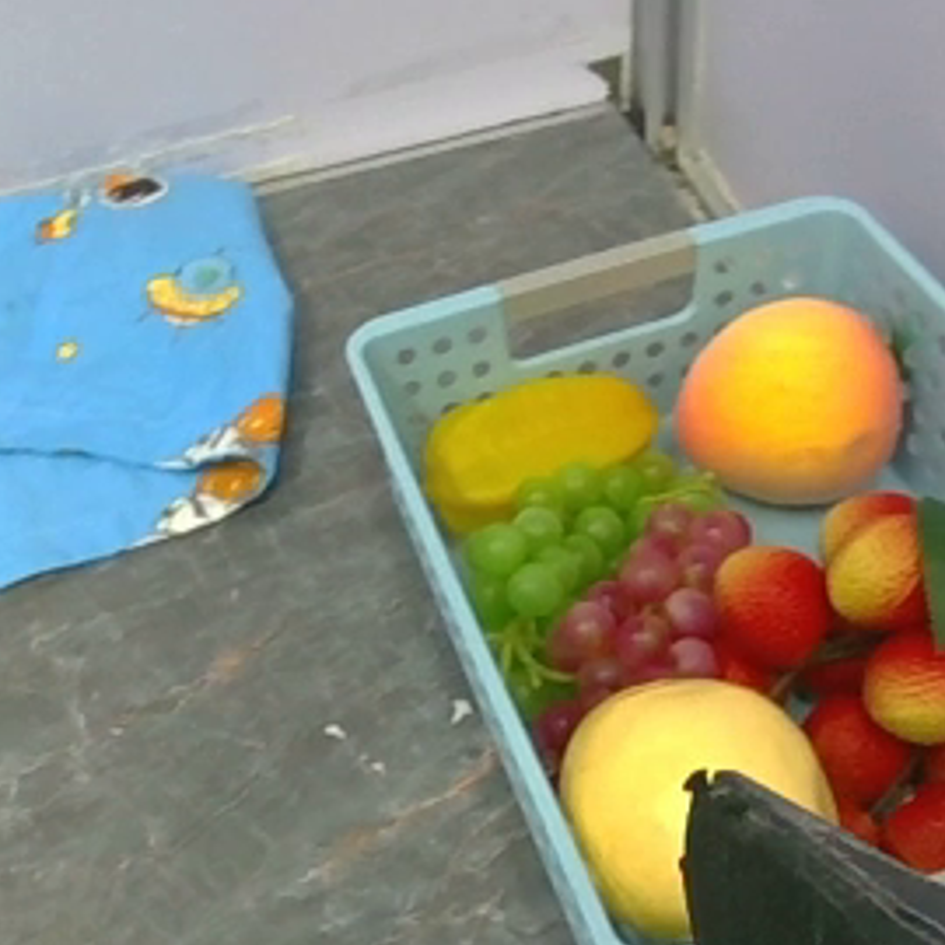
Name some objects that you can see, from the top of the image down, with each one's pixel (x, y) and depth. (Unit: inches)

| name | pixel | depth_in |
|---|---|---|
| yellow round fruit | [799, 404] | 19.4 |
| yellow mango | [477, 456] | 20.7 |
| orange peach | [848, 516] | 17.2 |
| orange peach | [876, 579] | 16.0 |
| orange peach | [771, 607] | 16.8 |
| orange peach | [862, 761] | 16.7 |
| yellow round fruit | [624, 792] | 14.5 |

